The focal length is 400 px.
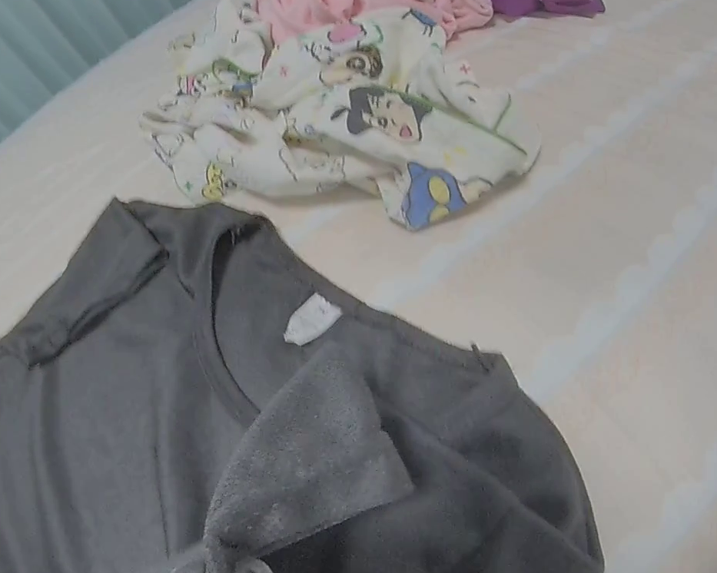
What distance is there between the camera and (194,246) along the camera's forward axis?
0.245 meters

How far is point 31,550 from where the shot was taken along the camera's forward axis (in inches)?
5.16

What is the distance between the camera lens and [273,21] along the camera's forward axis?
304 mm

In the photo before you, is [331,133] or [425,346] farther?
[331,133]

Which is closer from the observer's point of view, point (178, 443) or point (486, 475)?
point (486, 475)

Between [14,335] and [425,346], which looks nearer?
[425,346]

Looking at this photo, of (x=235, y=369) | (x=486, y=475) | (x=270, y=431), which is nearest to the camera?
(x=270, y=431)

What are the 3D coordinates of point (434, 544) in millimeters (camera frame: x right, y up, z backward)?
(30, -82, -119)

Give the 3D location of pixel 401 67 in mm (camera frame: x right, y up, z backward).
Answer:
(32, 128, -236)

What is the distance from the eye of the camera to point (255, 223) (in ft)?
0.800

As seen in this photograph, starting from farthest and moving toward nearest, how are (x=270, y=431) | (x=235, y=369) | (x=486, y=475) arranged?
(x=235, y=369) > (x=486, y=475) > (x=270, y=431)

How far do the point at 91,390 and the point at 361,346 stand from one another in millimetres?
164

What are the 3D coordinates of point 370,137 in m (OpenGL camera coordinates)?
(0.009, 0.077, -0.214)

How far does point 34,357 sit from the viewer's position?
0.212 metres

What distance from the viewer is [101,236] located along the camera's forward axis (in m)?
0.274

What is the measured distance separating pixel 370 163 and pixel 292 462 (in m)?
0.175

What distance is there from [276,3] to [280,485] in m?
0.347

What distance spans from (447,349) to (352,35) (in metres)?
0.186

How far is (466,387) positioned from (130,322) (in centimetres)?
19.9

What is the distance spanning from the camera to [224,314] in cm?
21.6

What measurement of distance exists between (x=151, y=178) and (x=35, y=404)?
0.241 meters

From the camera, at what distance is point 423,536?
0.120 meters

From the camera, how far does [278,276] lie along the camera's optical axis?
0.225 m
